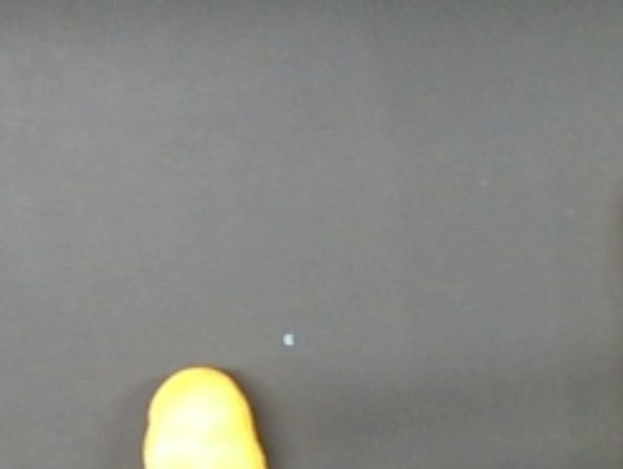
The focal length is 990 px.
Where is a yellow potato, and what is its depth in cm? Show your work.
Position in the image: (201, 452)
Opposite edges: (145, 449), (262, 449)
Apparent span = 262 - 145 = 117 px
Actual span ≈ 6.5 cm
Distance = focal length * actual span / apparent span = 990 * 6.5 / 117 = 55.0 cm
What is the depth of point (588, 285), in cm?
57.1
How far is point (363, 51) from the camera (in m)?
0.56
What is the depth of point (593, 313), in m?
0.57
